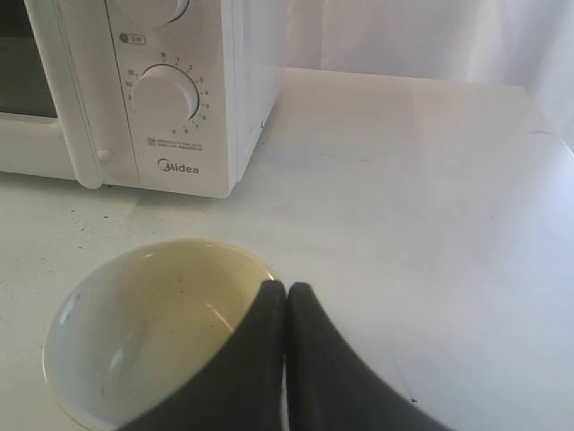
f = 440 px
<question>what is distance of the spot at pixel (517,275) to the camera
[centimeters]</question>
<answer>36.2</answer>
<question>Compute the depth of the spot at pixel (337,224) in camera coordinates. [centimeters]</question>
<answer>41.5</answer>
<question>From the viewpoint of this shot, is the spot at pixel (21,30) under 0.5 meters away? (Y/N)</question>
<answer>Y.</answer>
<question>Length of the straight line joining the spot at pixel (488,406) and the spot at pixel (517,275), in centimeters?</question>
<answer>12.8</answer>
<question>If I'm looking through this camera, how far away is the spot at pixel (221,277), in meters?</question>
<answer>0.314</answer>
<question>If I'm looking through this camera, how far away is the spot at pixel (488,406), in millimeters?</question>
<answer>272</answer>
